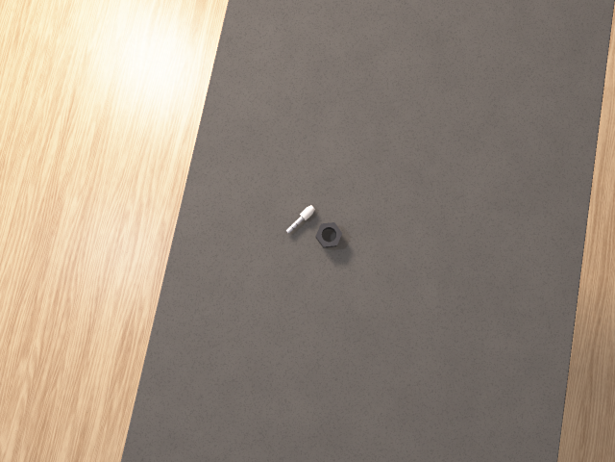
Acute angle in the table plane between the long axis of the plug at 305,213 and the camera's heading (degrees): 44 degrees
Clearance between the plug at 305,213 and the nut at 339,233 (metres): 0.02 m
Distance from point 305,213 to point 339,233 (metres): 0.06 m
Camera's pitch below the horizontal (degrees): 82 degrees
